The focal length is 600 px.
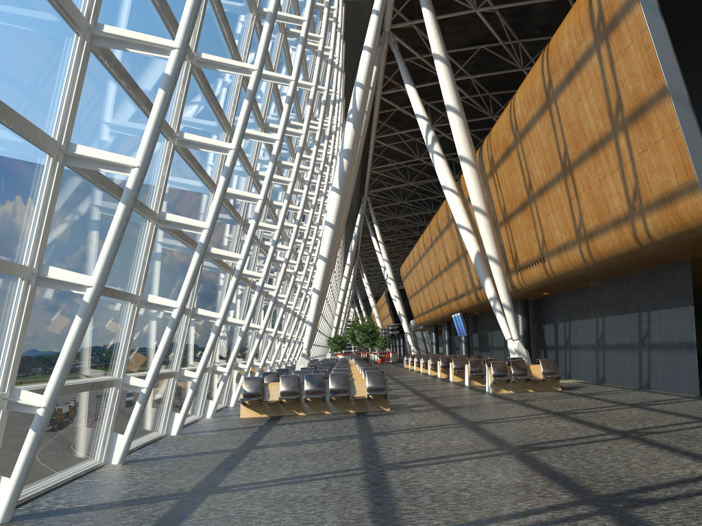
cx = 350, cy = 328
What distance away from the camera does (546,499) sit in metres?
5.18

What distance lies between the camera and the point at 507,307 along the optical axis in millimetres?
20785

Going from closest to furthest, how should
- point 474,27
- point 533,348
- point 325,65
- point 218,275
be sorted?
1. point 218,275
2. point 325,65
3. point 533,348
4. point 474,27

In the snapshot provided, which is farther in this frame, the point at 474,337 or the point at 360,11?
the point at 474,337

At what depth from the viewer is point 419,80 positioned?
3588cm

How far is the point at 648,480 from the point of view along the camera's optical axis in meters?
5.70

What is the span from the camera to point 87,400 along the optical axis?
284 inches

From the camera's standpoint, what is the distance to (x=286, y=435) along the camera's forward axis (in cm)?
991

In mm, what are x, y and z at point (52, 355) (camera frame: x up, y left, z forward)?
(-269, 3022, 6117)

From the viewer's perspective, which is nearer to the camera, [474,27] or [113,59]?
[113,59]

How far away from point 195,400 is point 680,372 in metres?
10.9

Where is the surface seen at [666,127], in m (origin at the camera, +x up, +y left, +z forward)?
(3.33, -5.23, 10.02)

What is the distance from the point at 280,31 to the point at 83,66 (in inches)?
366

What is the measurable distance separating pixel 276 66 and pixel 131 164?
9.47 m

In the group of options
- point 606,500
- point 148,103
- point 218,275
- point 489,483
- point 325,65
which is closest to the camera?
point 606,500

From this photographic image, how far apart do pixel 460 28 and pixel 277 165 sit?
19.3 m

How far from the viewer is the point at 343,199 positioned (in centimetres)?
2000

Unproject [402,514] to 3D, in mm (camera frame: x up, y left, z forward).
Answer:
(-1518, -418, 4943)

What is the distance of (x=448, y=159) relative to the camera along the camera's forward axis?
51.8m

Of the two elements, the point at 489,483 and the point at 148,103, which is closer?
the point at 489,483

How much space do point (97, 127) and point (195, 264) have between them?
2319 millimetres

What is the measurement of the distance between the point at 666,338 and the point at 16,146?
14134 mm

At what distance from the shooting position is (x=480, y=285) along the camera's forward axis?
82.5 ft
